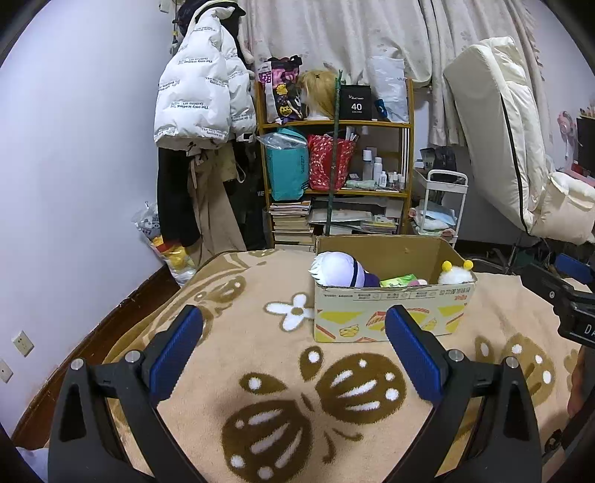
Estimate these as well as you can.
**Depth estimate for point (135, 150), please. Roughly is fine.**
Approximately 35 in

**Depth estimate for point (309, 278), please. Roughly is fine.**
Approximately 19 in

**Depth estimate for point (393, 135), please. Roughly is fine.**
Approximately 42 in

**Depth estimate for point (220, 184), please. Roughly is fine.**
Approximately 40 in

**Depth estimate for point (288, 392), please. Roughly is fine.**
Approximately 10 in

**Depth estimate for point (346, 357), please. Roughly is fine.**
Approximately 12 in

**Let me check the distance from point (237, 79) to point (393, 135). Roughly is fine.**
Approximately 33 in

